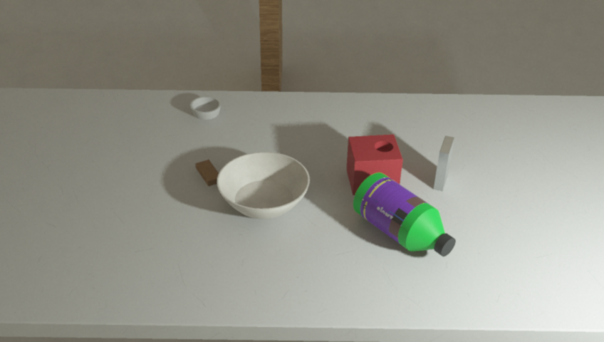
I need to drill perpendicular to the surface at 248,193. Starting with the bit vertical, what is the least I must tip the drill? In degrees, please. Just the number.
0
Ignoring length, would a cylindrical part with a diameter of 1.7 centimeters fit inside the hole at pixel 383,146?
Yes.
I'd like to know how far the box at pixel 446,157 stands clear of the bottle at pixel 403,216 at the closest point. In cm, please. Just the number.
8.0
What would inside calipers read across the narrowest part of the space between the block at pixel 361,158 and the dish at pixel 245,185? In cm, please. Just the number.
6.8
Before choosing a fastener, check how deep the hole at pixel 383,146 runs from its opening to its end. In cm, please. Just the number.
1.5
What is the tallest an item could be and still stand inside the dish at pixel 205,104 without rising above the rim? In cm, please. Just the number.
1.3
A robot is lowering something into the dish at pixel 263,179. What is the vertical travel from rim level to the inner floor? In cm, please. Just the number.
3.7
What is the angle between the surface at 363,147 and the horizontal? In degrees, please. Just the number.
0
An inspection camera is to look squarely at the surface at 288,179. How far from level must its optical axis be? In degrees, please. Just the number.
37
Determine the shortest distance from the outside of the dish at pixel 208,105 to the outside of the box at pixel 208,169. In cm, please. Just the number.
12.8
